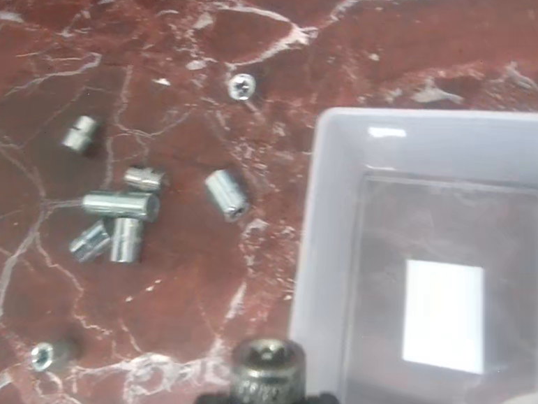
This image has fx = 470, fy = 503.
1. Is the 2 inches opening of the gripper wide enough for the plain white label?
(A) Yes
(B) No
(A) Yes
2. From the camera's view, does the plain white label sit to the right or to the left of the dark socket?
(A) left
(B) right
(B) right
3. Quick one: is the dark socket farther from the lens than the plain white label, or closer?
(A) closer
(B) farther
(A) closer
